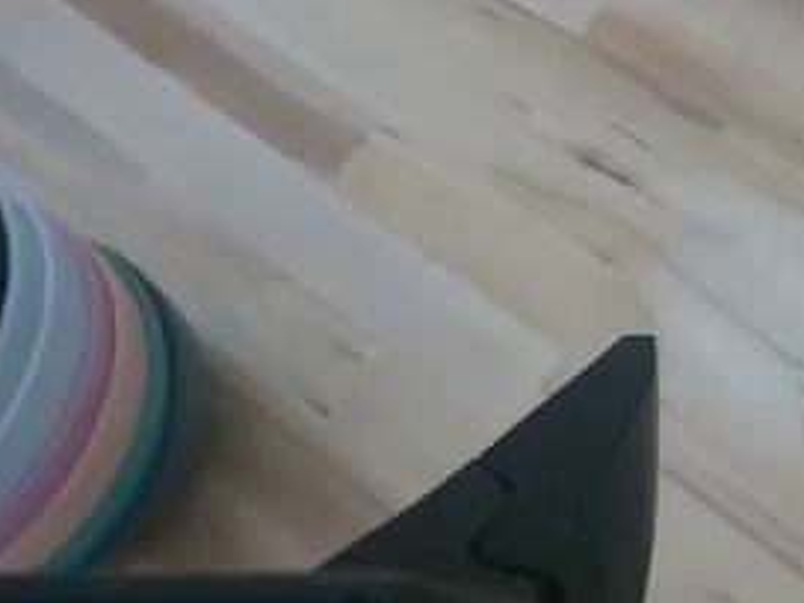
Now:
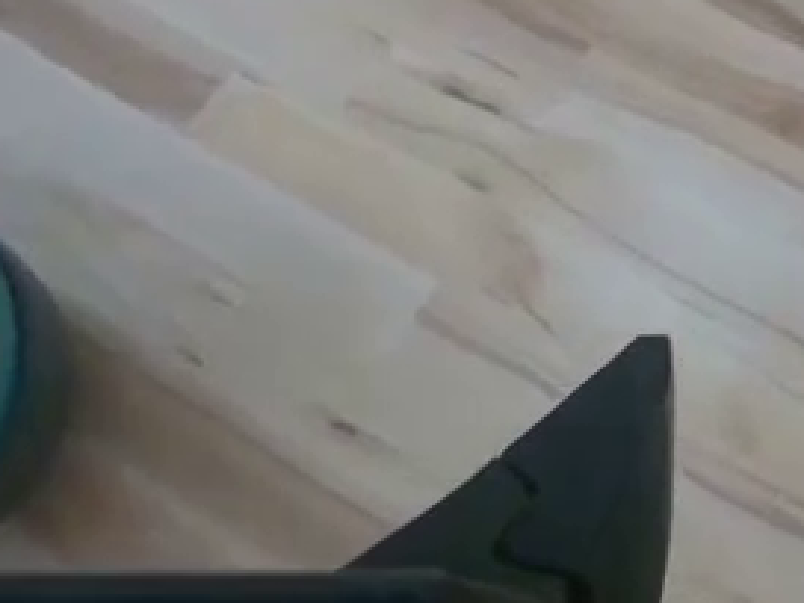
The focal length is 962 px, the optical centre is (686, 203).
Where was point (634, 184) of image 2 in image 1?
[763, 269]
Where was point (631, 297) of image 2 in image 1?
[755, 384]
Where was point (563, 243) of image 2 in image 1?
[689, 324]
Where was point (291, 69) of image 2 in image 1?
[433, 129]
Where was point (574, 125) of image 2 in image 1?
[707, 204]
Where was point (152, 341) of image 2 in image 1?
[285, 388]
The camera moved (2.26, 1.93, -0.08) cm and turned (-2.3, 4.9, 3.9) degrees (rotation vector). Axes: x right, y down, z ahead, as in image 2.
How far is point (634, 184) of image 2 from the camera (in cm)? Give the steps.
In image 1: (763, 269)
Lens distortion: small
Without the rotation = (763, 269) rotated by (2.3, -4.9, -3.9) degrees = (684, 228)
Parallax in x = 684 − 634 = 50 px
Pixels from centre = 684 − 686 = -2 px
Depth = (focal length × move right − pixels from centre × move ahead) ÷ parallax = (962 × 2.26 − (-2) × (-0.08)) ÷ 50 = (2174.12 − 0.16) ÷ 50 = 2173.96 ÷ 50 = 43.5 cm
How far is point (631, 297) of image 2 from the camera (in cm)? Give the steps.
In image 1: (755, 384)
Lens distortion: small
Without the rotation = (755, 384) rotated by (2.3, -4.9, -3.9) degrees = (683, 342)
Parallax in x = 683 − 631 = 52 px
Pixels from centre = 683 − 686 = -3 px
Depth = (focal length × move right − pixels from centre × move ahead) ÷ parallax = (962 × 2.26 − (-3) × (-0.08)) ÷ 52 = (2174.12 − 0.24) ÷ 52 = 2173.88 ÷ 52 = 41.8 cm
